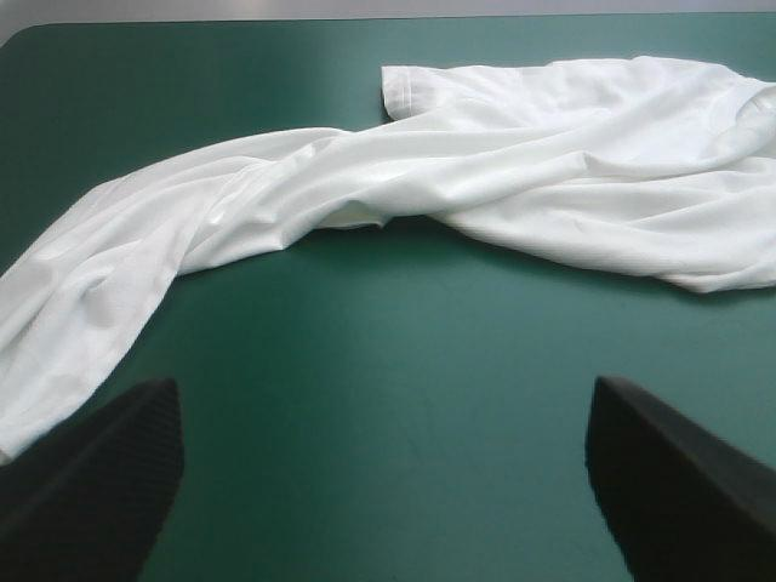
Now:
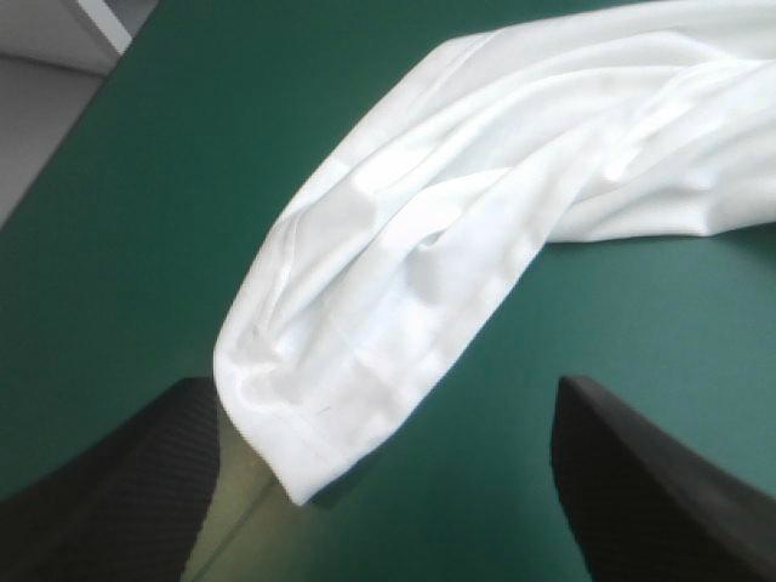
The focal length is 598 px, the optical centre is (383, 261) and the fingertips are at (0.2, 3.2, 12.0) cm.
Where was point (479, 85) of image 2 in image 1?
[121, 198]
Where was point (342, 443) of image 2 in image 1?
[42, 415]
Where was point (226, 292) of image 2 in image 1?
out of view
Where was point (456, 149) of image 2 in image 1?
[109, 230]
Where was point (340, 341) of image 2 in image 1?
[35, 364]
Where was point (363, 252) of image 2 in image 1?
[47, 301]
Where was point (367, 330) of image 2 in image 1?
[58, 351]
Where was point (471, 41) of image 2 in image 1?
[114, 181]
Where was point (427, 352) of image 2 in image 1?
[107, 352]
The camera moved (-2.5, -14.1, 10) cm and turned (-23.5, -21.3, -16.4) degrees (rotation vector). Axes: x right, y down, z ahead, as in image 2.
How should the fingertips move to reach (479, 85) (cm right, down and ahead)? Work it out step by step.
In image 1: (121, 198)
Lens distortion: small
Without the rotation = (121, 198) rotated by (23.5, 21.3, 16.4) degrees = (405, -107)
Parallax in y = -107 - 85 = -192 px
Pixels from centre = -107 - 261 = -368 px
Depth = (focal length * move down - pixels from centre * move ahead) / parallax = (598 * (-14.1) - (-368) * 10) / (-192) = (-8431.8 - (-3680)) / (-192) = -4751.8 / (-192) = 24.7 cm
Right of the camera = (x - centre x) * depth / focal length = (479 - 383) * 24.7 / 598 = 4.0 cm
Down from the camera = (y - centre y) * depth / focal length = (85 - 261) * 24.7 / 598 = -7.3 cm
Offset = (right, down, depth) - fingertips = (4.0, -7.3, 24.7) - (0.2, 3.2, 12.0) = (3.8, -10.5, 12.7) cm
Between the fingers? no
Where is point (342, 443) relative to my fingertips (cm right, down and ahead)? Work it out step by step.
In image 1: (42, 415)
Lens distortion: small
Without the rotation = (42, 415) rotated by (23.5, 21.3, 16.4) degrees = (301, 102)
Parallax in y = 102 - 443 = -341 px
Pixels from centre = 102 - 261 = -159 px
Depth = (focal length * move down - pixels from centre * move ahead) / parallax = (598 * (-14.1) - (-159) * 10) / (-341) = (-8431.8 - (-1590)) / (-341) = -6841.8 / (-341) = 20.1 cm
Right of the camera = (x - centre x) * depth / focal length = (342 - 383) * 20.1 / 598 = -1.4 cm
Down from the camera = (y - centre y) * depth / focal length = (443 - 261) * 20.1 / 598 = 6.1 cm
Offset = (right, down, depth) - fingertips = (-1.4, 6.1, 20.1) - (0.2, 3.2, 12.0) = (-1.6, 2.9, 8.1) cm
Between the fingers? no
